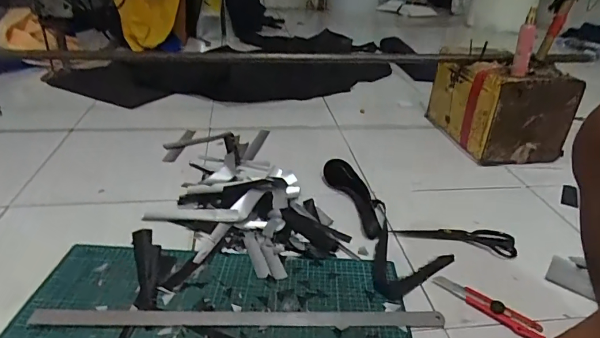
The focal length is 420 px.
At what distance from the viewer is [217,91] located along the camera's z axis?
5.185 feet

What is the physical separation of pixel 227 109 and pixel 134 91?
0.57 m

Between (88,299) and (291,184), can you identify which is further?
(291,184)

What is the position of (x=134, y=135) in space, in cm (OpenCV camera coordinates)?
(-47.6, -9.5, 121.3)

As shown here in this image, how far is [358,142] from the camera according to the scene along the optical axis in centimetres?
127.4

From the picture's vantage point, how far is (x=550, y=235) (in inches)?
33.32

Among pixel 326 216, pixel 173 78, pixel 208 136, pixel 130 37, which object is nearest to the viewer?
pixel 326 216

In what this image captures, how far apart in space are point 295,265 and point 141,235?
12.60 inches

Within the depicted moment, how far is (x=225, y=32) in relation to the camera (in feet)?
8.41

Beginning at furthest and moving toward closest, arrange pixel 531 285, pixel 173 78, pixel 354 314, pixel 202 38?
pixel 202 38 → pixel 173 78 → pixel 531 285 → pixel 354 314

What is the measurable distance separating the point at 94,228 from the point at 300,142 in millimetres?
634

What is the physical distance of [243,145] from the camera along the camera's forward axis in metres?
1.25

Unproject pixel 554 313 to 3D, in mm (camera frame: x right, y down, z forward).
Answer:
(416, 236, 691)

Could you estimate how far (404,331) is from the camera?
63.8 cm

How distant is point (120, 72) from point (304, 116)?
883 millimetres

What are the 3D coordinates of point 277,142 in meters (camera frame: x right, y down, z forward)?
(-0.067, -0.081, 1.278)

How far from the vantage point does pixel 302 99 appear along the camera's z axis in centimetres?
153.6

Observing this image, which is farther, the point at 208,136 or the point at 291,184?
the point at 208,136

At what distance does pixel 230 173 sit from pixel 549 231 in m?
0.70

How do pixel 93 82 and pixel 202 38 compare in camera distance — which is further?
pixel 202 38

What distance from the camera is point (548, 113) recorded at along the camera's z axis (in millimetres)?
1072

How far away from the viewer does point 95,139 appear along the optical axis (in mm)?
1205

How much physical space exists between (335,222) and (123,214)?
443 millimetres
